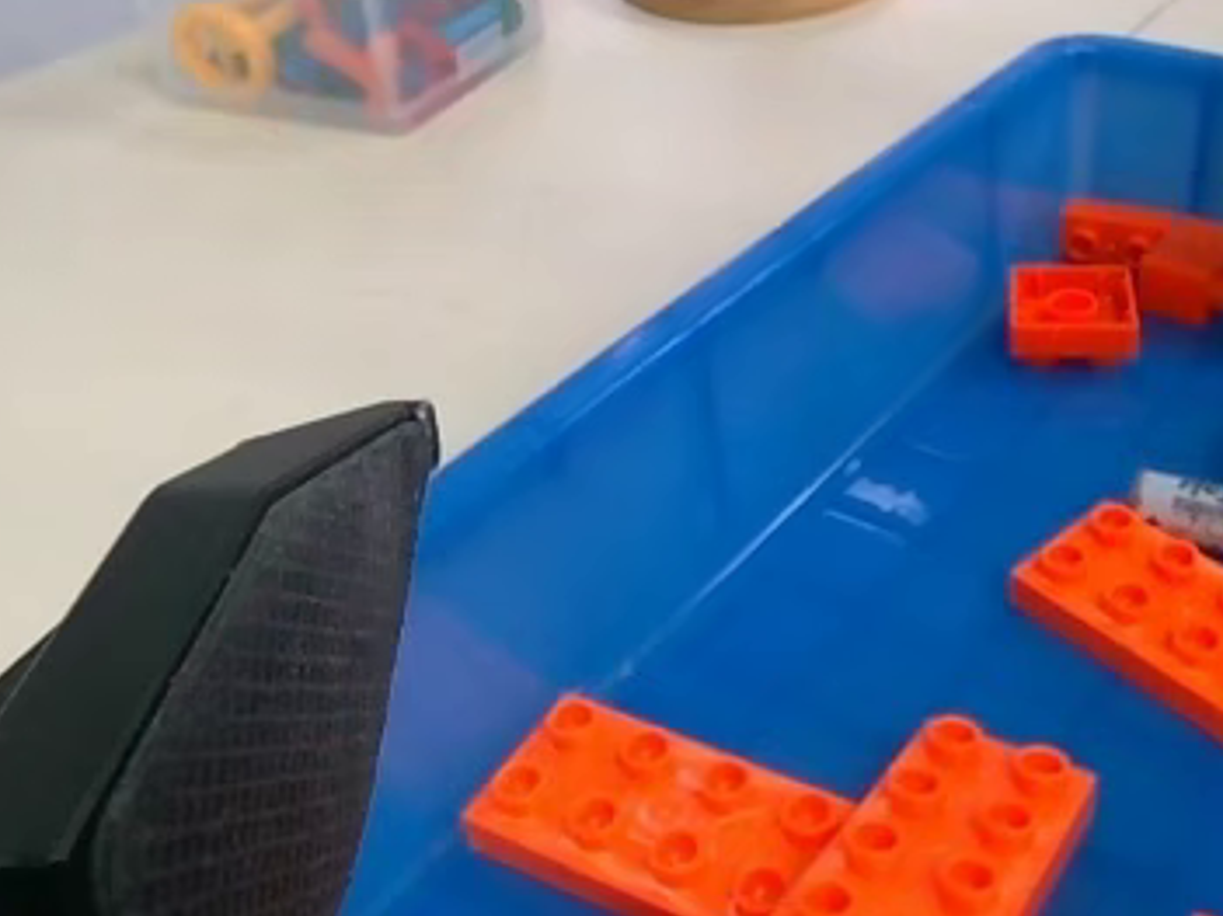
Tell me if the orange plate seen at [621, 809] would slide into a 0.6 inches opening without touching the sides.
No.
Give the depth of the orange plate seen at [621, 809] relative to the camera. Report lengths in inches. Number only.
8.7
